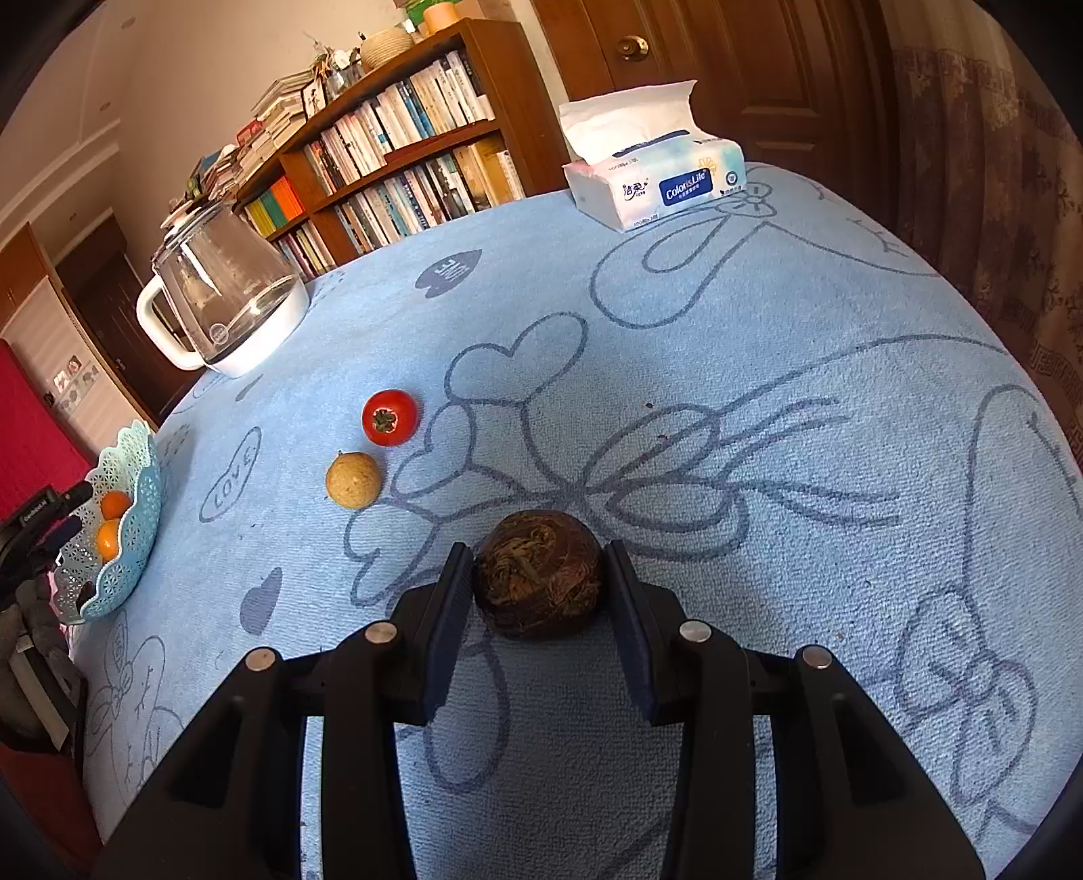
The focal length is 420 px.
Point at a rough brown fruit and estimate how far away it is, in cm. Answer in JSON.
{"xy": [539, 563], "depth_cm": 10.8}
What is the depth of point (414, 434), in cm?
19.7
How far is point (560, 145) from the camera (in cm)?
86.9
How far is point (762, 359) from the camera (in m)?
0.156
